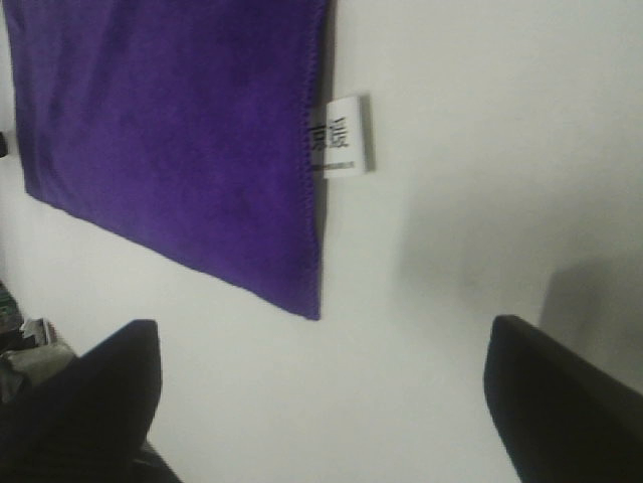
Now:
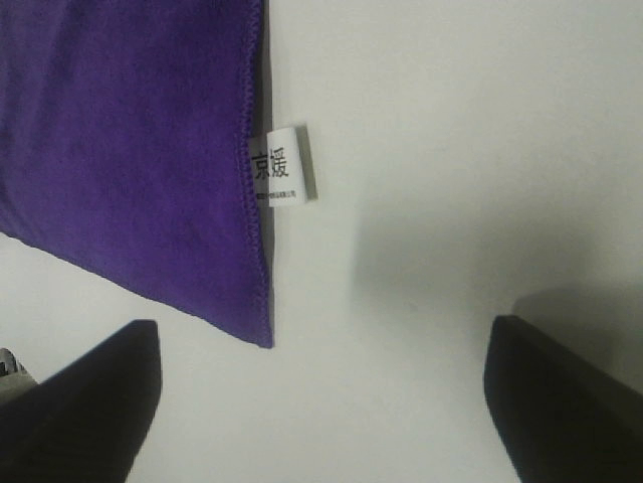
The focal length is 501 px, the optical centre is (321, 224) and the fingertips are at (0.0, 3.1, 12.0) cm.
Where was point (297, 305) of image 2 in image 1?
[347, 278]
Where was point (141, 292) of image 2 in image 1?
[186, 263]
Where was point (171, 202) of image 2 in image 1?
[223, 173]
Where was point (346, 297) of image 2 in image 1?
[394, 273]
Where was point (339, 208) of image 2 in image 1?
[396, 181]
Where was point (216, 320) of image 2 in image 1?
[263, 292]
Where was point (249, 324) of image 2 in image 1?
[297, 297]
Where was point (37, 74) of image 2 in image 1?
[91, 46]
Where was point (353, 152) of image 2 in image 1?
[416, 122]
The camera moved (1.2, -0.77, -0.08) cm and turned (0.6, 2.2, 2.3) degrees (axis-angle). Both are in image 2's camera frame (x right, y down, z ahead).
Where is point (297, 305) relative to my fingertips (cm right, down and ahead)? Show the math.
Match in image 1: (347, 278)
Lens distortion: small
Without the rotation = (347, 278) rotated by (-0.6, -2.2, -2.3) degrees = (330, 283)
Disparity in x = 330 - 297 = 33 px
Pixels from centre = 330 - 321 = 9 px
Depth = (focal length * move right - pixels from centre * move ahead) / disparity = (501 * 1.2 - 9 * (-0.08)) / 33 = (601.2 - (-0.72)) / 33 = 601.92 / 33 = 18.2 cm
Right of the camera = (x - centre x) * depth / focal length = (297 - 321) * 18.2 / 501 = -0.9 cm
Down from the camera = (y - centre y) * depth / focal length = (305 - 224) * 18.2 / 501 = 2.9 cm
From the fingertips = (right, down, depth) - fingertips = (-0.9, 2.9, 18.2) - (0.0, 3.1, 12.0) = (-0.9, -0.2, 6.2) cm
Between the fingers? no
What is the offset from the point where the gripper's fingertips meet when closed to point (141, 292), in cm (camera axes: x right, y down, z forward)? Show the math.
Match in image 1: (186, 263)
Lens distortion: small
Without the rotation = (186, 263) rotated by (-0.6, -2.2, -2.3) degrees = (167, 275)
Disparity in x = 167 - 141 = 26 px
Pixels from centre = 167 - 321 = -154 px
Depth = (focal length * move right - pixels from centre * move ahead) / disparity = (501 * 1.2 - (-154) * (-0.08)) / 26 = (601.2 - 12.32) / 26 = 588.88 / 26 = 22.6 cm
Right of the camera = (x - centre x) * depth / focal length = (141 - 321) * 22.6 / 501 = -8.1 cm
Down from the camera = (y - centre y) * depth / focal length = (292 - 224) * 22.6 / 501 = 3.1 cm
From the fingertips = (right, down, depth) - fingertips = (-8.1, 3.1, 22.6) - (0.0, 3.1, 12.0) = (-8.1, 0.0, 10.6) cm
Between the fingers? no
